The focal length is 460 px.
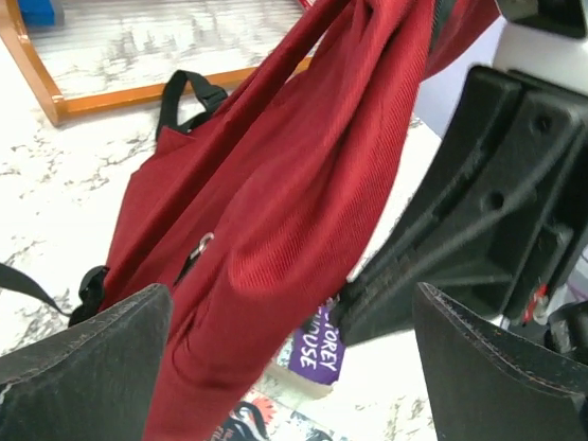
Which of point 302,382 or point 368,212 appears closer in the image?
point 368,212

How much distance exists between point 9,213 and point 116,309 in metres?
0.38

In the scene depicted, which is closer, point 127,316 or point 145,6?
point 127,316

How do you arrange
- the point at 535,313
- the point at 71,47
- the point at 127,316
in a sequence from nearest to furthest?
the point at 127,316 → the point at 535,313 → the point at 71,47

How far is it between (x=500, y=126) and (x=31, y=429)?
18.1cm

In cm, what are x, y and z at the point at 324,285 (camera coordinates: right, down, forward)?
(1.2, 2.5, 17.2)

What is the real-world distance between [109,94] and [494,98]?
0.44 meters

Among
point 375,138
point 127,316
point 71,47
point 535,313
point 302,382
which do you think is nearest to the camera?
point 127,316

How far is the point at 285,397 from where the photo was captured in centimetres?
45.4

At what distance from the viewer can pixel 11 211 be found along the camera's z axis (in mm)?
433

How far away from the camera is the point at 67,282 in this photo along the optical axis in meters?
0.42

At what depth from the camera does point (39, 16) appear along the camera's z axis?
1.686 feet

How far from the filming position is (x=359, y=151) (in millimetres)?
160

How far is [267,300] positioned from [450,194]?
8.7 cm

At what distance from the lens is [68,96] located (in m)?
0.51

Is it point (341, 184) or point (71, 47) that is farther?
point (71, 47)

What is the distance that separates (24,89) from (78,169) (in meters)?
0.11

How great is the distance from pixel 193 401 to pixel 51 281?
0.28 meters

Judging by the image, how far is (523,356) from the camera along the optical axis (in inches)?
3.31

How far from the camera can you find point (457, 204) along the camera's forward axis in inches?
7.42

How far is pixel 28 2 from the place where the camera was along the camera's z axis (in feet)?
1.65

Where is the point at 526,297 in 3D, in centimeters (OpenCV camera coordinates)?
(10.4, 3.4, 19.9)

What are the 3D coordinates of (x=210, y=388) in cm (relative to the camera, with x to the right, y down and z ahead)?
(-3.6, 7.2, 19.6)
